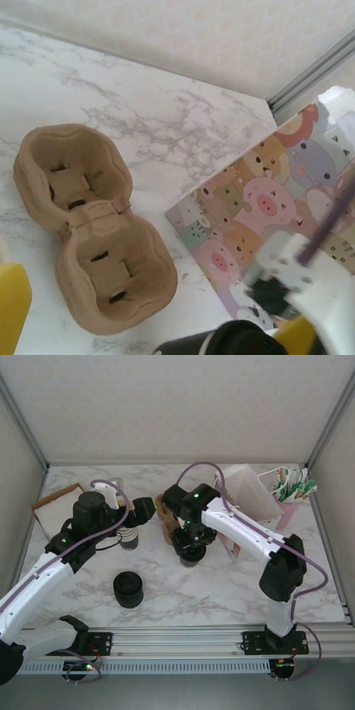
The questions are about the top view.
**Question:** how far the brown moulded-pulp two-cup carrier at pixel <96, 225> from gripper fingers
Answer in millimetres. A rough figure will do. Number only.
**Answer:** 241

